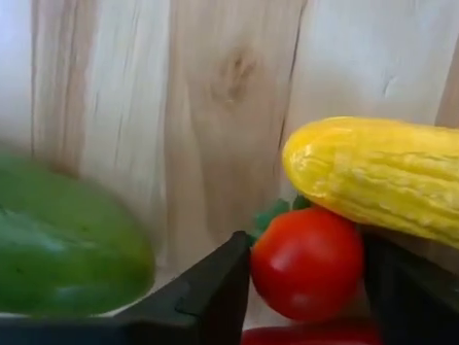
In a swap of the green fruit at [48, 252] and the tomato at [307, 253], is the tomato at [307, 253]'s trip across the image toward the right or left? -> left
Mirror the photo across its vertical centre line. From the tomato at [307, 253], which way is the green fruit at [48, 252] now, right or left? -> right
